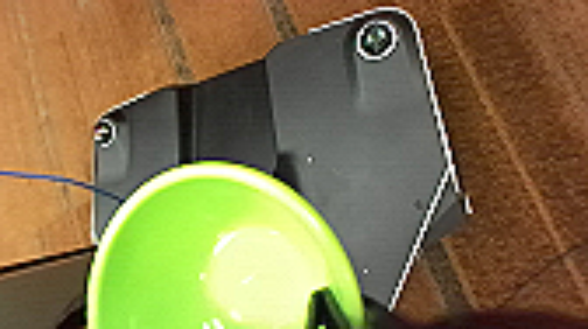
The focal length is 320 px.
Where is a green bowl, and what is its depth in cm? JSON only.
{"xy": [218, 253], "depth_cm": 17.1}
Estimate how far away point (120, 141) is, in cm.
62.4
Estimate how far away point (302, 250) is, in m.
0.154
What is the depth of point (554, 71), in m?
0.591
